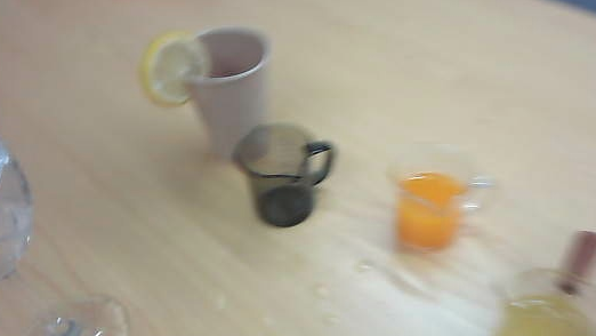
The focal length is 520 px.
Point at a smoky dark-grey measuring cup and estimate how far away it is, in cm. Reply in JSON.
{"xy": [284, 176], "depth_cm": 36.9}
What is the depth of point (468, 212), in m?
0.416
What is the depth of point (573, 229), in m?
0.402
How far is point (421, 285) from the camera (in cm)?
37.6
